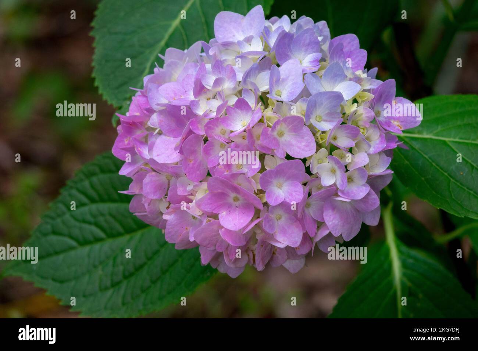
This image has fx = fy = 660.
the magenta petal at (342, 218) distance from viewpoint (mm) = 277
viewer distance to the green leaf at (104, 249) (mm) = 398
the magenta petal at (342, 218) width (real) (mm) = 19
